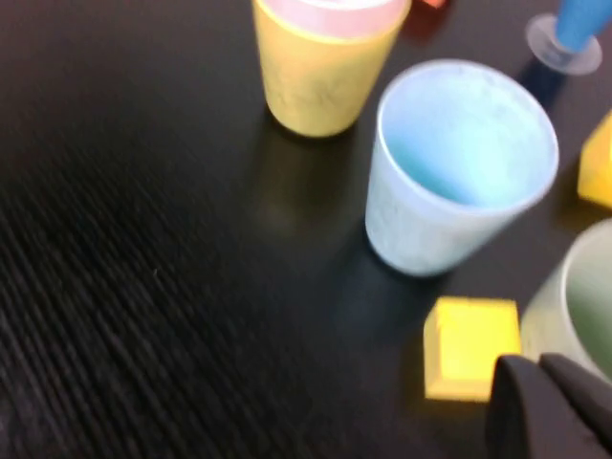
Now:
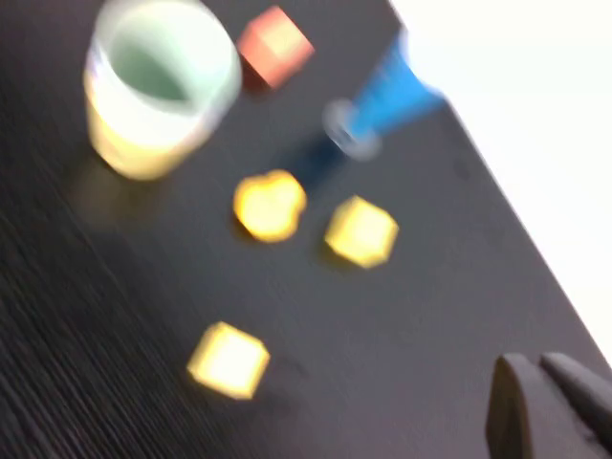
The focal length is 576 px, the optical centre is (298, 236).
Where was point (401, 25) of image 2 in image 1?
out of view
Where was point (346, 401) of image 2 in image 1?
out of view
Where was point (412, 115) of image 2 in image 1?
out of view
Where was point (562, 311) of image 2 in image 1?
out of view
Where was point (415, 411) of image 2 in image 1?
out of view
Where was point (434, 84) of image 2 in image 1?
out of view
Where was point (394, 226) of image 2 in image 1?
out of view
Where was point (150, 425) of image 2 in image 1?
out of view
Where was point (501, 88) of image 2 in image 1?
out of view
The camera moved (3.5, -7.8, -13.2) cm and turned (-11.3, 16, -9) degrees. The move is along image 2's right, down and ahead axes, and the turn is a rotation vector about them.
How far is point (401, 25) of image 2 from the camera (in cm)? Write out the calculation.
Match in image 1: out of view, so can't triangulate
Estimated depth ≈ 64.5 cm
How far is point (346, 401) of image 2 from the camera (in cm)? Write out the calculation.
Match in image 1: out of view, so can't triangulate
Estimated depth ≈ 48.1 cm
